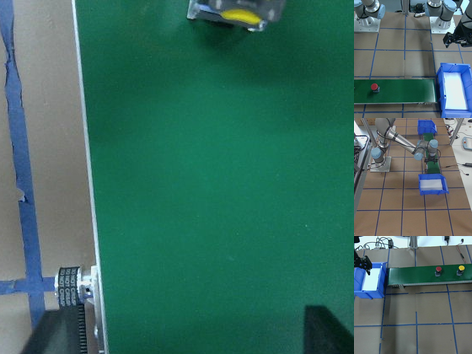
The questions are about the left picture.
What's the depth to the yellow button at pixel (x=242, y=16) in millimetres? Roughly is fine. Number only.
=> 141
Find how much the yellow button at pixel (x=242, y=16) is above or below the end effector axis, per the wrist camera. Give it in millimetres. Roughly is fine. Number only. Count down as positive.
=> -117
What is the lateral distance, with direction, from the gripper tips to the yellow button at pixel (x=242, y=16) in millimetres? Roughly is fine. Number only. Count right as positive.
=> +20
